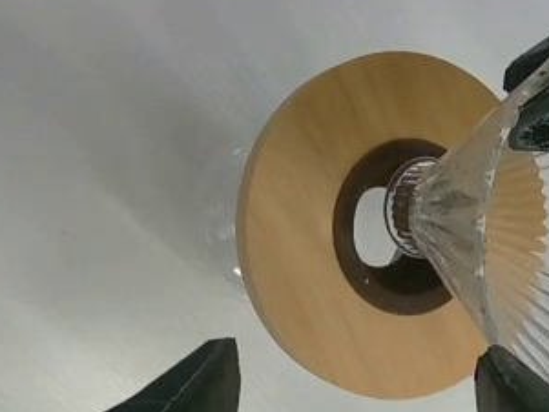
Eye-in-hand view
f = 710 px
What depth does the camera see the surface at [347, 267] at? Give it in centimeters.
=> 23.3 centimeters.
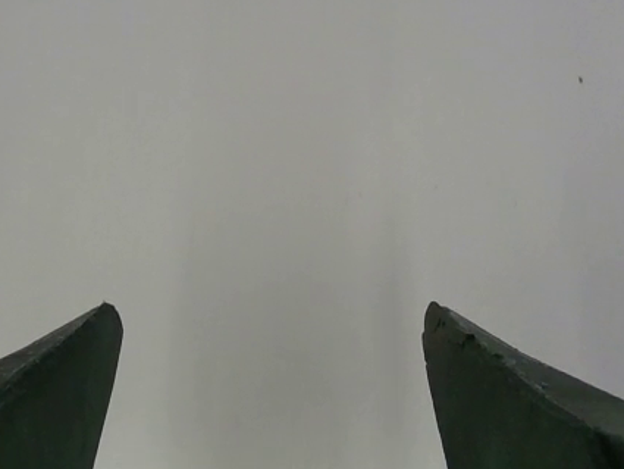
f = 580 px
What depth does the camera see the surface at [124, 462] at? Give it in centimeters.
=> 36.3 centimeters.
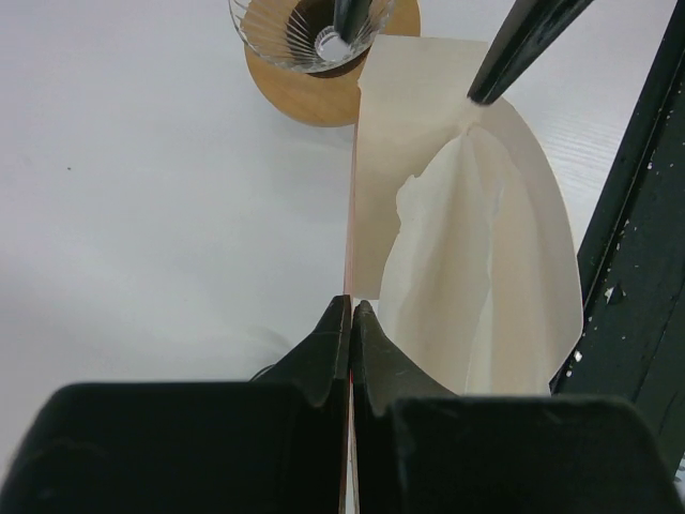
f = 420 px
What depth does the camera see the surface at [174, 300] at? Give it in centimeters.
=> 45.0 centimeters.
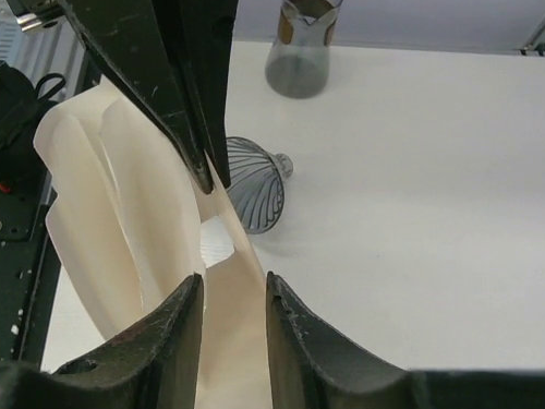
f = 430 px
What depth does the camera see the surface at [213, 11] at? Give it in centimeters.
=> 12.6 centimeters.
